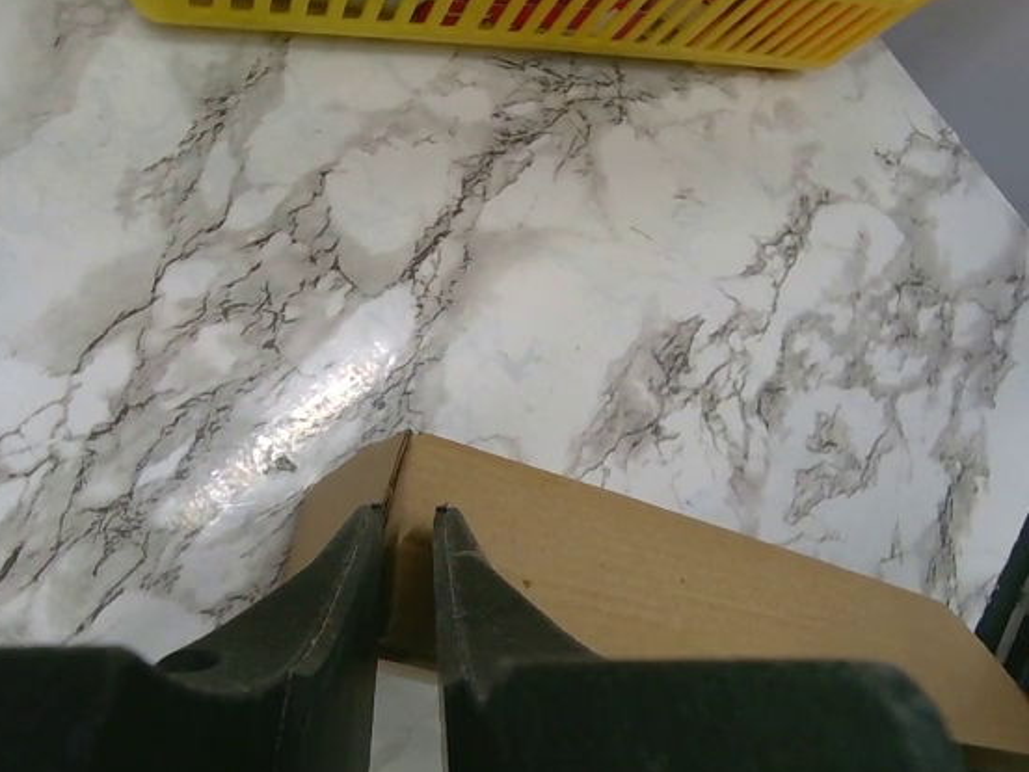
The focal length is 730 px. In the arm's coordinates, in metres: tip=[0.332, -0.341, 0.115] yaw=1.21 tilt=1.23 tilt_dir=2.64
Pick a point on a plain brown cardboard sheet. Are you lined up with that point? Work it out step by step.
Plain brown cardboard sheet: pixel (642, 581)
Where the gripper would land if lowered vertically: (407, 524)
Offset right in the picture ≈ 0.056 m
Offset up in the picture ≈ -0.009 m
Picture right, in the arm's axes = (cos(yaw), sin(yaw)) = (cos(1.21), sin(1.21)) = (0.353, 0.936)
Picture up, in the arm's axes = (-sin(yaw), cos(yaw)) = (-0.936, 0.353)
Move = offset right * picture right + offset up * picture up = 0.056 * (0.353, 0.936) + (-0.009) * (-0.936, 0.353) = (0.028, 0.049) m
Goal = tip + move = (0.332, -0.341) + (0.028, 0.049) = (0.360, -0.292) m
Length of the move = sqrt(0.028^2 + 0.049^2) = 0.056 m
Lined up (within 0.02 m)? 0.056 >= 0.02, so no
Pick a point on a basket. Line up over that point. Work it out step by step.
Basket: pixel (761, 23)
Where the gripper would land if lowered vertically: (407, 524)
Offset right in the picture ≈ 0.200 m
Offset up in the picture ≈ 0.275 m
Picture right, in the arm's axes = (cos(yaw), sin(yaw)) = (cos(1.21), sin(1.21)) = (0.353, 0.936)
Picture up, in the arm's axes = (-sin(yaw), cos(yaw)) = (-0.936, 0.353)
Move = offset right * picture right + offset up * picture up = 0.200 * (0.353, 0.936) + 0.275 * (-0.936, 0.353) = (-0.187, 0.284) m
Goal = tip + move = (0.332, -0.341) + (-0.187, 0.284) = (0.145, -0.057) m
Length of the move = sqrt((-0.187)^2 + 0.284^2) = 0.340 m
Lined up before moving (within 0.02 m)? 0.340 >= 0.02, so no
